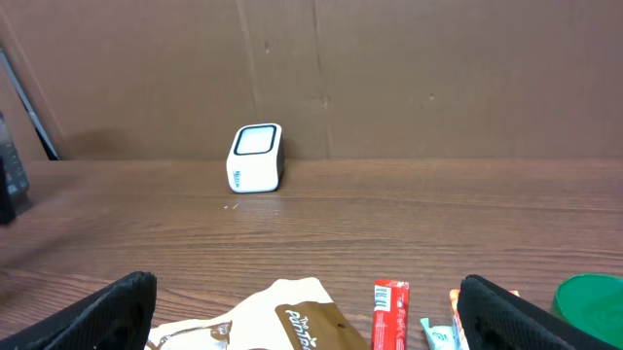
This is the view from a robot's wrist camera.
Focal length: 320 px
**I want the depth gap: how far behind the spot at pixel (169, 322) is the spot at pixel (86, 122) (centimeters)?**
49.6 cm

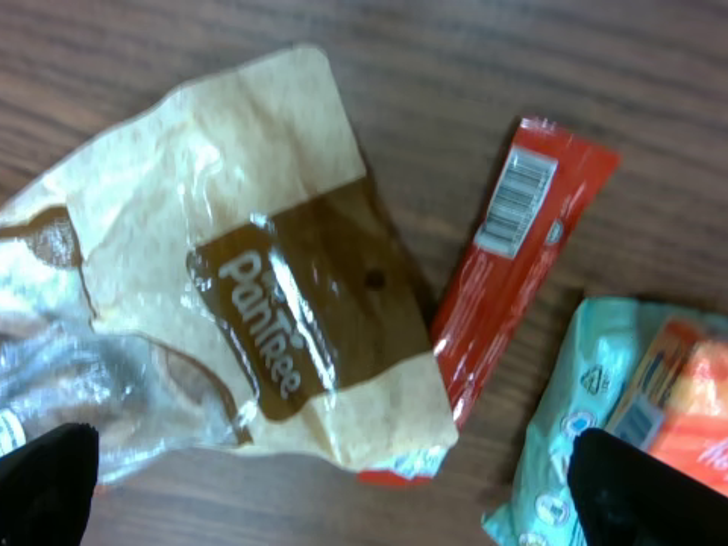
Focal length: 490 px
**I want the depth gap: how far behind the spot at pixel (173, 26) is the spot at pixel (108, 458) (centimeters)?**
4.3 cm

